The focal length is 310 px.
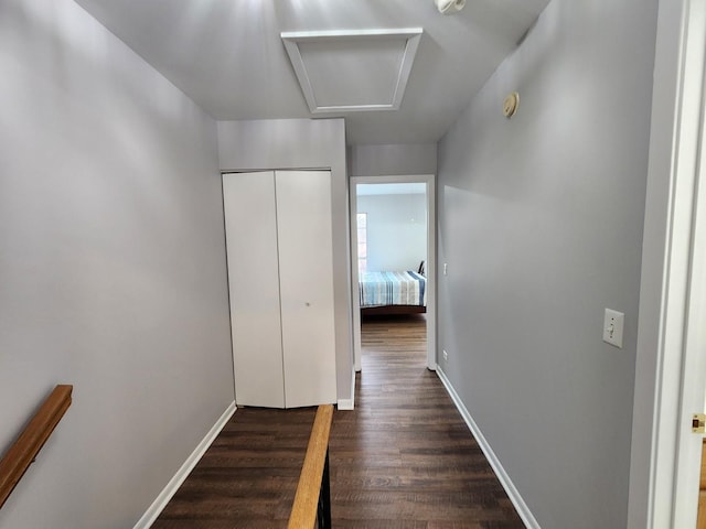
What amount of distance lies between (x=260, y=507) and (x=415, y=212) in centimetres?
635

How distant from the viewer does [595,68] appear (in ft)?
3.45

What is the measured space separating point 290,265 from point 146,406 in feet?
4.34

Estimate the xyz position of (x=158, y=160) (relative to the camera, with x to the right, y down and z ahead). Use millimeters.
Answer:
(-1108, -593, 1745)

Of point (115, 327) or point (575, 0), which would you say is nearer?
point (575, 0)

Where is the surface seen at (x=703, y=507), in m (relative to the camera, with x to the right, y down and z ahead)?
(1.15, 0.80, 1.00)

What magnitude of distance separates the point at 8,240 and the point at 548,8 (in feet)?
7.21

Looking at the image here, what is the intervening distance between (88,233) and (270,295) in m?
1.41

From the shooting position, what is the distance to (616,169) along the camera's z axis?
0.98m

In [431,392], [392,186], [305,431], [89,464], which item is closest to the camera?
[89,464]

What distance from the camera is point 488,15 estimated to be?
135 centimetres

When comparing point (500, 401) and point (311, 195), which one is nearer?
point (500, 401)

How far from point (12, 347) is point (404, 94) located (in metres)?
2.30

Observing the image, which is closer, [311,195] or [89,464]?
[89,464]

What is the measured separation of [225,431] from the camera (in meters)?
2.38

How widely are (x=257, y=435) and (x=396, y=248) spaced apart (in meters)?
5.43

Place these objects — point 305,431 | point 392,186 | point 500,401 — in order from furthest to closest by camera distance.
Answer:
point 392,186 → point 305,431 → point 500,401

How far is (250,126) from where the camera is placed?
8.07 feet

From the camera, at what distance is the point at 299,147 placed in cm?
246

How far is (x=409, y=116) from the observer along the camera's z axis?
2.46 m

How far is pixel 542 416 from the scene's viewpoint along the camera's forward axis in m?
1.42

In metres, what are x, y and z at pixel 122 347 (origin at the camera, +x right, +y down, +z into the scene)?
(-1.09, 0.40, 1.46)

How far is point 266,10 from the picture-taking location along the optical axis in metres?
1.31
